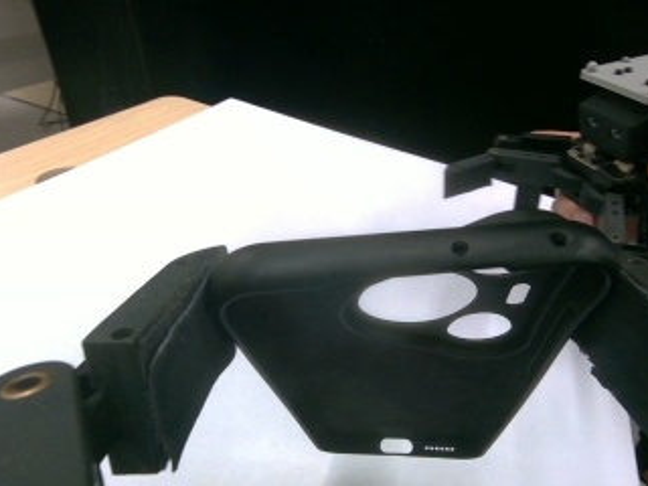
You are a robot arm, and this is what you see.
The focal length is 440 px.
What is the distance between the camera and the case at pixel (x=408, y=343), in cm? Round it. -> Around 10 centimeters.
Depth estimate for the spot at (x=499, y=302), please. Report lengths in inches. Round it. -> Around 3 inches.
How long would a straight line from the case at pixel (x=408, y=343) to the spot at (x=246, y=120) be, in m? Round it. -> Around 0.52 meters.
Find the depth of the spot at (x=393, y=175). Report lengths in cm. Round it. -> Around 51 centimeters.
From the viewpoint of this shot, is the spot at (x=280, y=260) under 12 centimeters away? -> Yes.
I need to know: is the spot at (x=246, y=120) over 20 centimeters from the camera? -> Yes.
